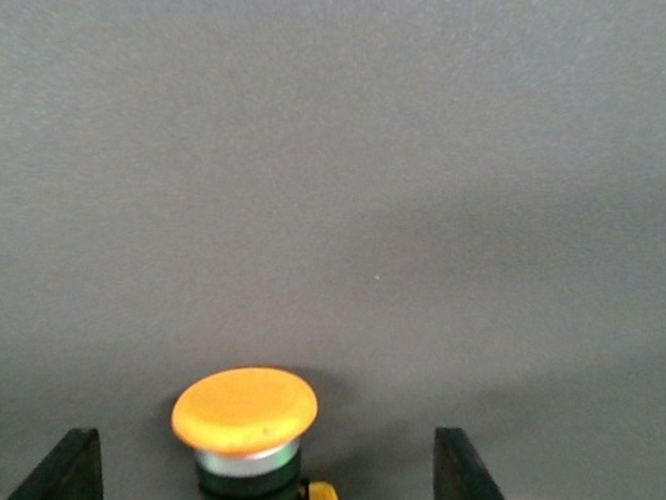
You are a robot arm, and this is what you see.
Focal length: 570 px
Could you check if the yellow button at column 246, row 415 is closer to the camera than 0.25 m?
yep
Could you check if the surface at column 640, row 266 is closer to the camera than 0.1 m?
nope
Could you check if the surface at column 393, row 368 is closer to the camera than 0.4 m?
yep
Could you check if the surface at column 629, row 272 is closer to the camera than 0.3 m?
yep
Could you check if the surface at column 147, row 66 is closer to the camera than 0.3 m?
yep
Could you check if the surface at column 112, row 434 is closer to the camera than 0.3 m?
yep
